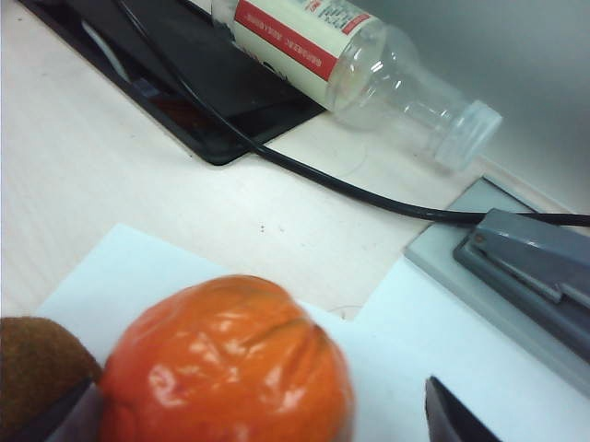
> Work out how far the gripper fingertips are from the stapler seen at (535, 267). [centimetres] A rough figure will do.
about 16 cm
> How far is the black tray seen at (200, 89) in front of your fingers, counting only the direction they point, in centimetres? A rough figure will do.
about 21 cm
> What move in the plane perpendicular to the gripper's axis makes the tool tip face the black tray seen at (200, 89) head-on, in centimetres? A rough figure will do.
6 cm to the left / 1 cm up
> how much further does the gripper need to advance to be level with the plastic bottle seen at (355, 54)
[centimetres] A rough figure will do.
about 20 cm
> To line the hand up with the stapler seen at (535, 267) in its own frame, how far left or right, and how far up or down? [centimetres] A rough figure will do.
12 cm to the right / 4 cm down
